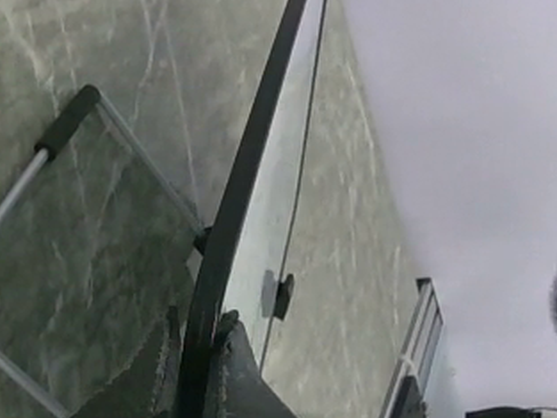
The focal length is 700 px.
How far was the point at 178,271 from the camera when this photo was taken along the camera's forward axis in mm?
398

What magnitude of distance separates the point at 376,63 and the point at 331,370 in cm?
39.6

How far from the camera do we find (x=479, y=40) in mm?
784

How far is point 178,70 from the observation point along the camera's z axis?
1.417 feet

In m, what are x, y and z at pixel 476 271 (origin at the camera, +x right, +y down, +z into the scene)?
(0.250, 0.080, 0.902)

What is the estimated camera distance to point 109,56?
0.370 m

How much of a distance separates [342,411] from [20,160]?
0.388m

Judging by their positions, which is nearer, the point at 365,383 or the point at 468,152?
the point at 365,383

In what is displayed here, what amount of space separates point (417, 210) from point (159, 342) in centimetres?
79.3

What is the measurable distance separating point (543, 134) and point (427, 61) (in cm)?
15.3

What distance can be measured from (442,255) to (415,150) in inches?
5.75

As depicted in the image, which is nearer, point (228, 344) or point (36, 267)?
point (228, 344)

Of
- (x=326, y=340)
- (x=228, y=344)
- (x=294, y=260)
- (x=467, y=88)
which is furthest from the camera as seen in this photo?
(x=467, y=88)

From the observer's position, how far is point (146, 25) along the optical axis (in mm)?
408

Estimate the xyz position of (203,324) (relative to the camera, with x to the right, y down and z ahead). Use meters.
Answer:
(-0.014, 0.021, 0.128)

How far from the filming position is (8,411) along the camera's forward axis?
268 mm

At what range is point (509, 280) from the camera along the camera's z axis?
2.929 ft

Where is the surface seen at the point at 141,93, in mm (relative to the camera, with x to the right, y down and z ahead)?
(-77, -65, 391)

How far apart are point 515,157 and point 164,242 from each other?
1.820 ft

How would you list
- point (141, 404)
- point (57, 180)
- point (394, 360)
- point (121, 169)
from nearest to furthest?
point (141, 404) < point (57, 180) < point (121, 169) < point (394, 360)

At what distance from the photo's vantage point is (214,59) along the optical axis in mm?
479

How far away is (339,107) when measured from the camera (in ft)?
2.304

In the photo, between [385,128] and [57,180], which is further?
[385,128]
